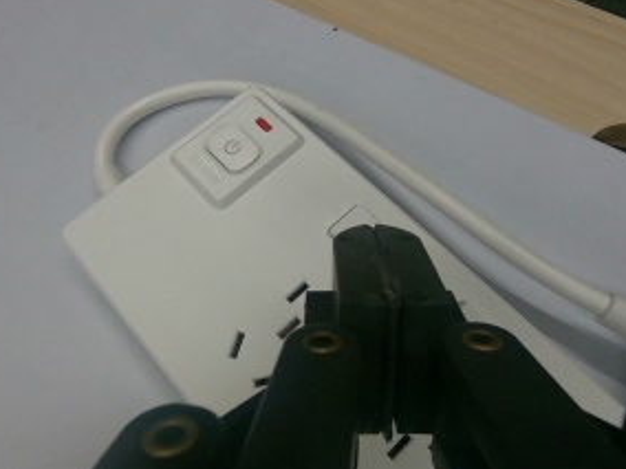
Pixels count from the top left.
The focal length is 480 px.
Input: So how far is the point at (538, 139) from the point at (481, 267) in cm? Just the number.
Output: 6.1
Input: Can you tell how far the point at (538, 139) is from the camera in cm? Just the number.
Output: 18.6
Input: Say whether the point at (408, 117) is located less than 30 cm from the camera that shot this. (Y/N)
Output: Y
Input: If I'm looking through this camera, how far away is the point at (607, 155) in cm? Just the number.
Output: 18.1
